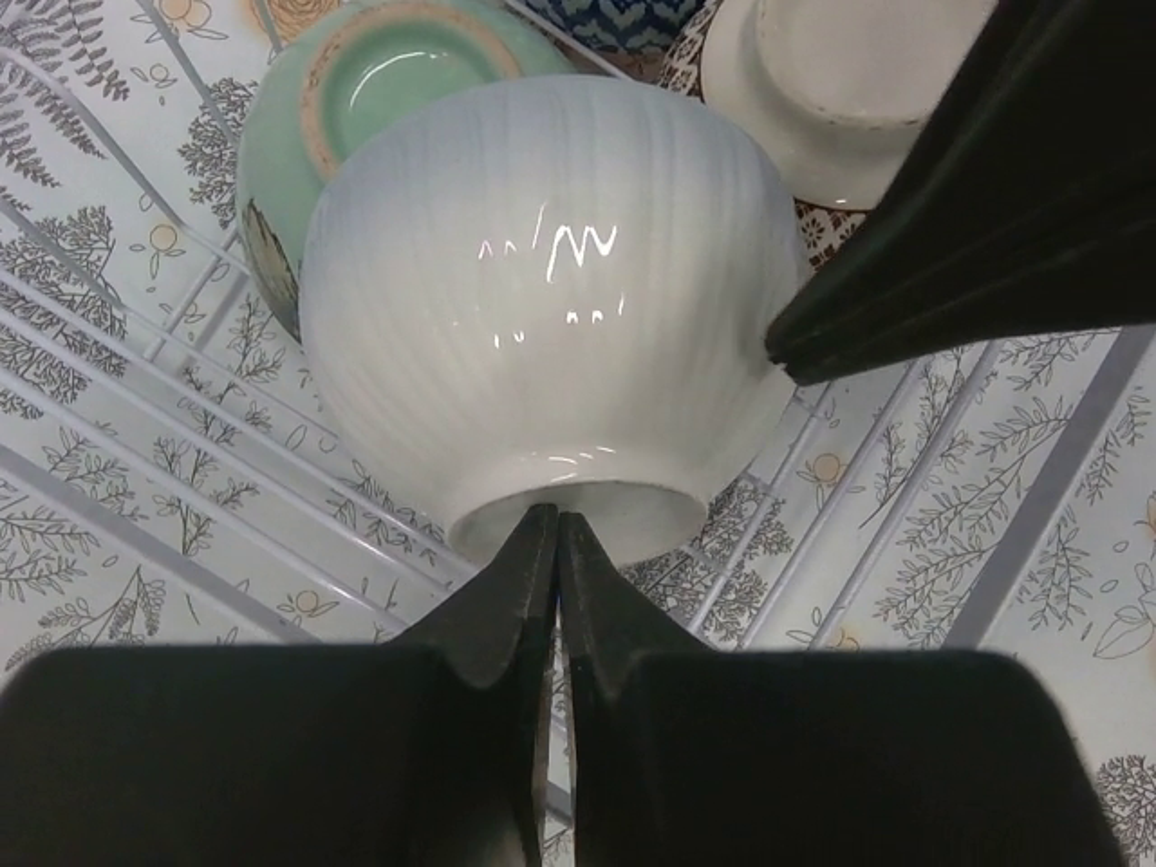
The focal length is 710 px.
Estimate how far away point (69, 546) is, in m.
0.24
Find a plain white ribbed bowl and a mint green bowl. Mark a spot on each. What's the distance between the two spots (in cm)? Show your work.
Plain white ribbed bowl: at (542, 307), depth ≈ 11.9 cm
Mint green bowl: at (353, 100), depth ≈ 16.4 cm
Difference across the image ≈ 7.3 cm
Depth difference = 16.4 − 11.9 = 4.5 cm
Distance = √(difference across the image² + depth difference²) = √(7.3² + 4.5²) = 8.6 cm
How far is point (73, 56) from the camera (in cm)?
24.1
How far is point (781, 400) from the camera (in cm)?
14.6
